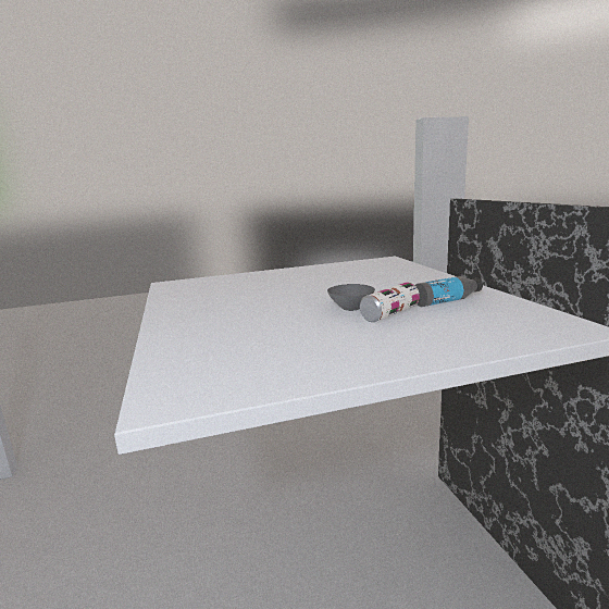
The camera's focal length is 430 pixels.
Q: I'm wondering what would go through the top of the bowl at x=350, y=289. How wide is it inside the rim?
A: 4 inches
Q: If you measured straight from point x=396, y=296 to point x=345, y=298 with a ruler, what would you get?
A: 4 inches
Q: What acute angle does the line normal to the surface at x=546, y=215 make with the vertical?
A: 90 deg
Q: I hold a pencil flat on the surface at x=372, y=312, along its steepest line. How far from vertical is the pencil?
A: 1 deg
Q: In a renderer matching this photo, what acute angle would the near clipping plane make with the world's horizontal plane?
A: 73 deg
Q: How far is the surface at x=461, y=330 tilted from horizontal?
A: 0 deg
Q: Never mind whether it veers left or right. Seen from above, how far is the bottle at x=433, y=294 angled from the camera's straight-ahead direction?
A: 68 deg
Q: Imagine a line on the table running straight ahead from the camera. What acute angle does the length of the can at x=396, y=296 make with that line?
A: 48 deg
